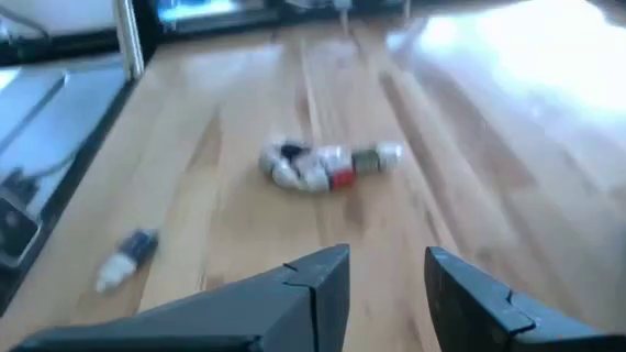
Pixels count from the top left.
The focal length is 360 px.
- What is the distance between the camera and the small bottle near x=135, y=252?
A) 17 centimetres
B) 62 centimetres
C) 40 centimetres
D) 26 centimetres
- D
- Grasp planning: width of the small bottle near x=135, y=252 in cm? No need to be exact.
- 2 centimetres
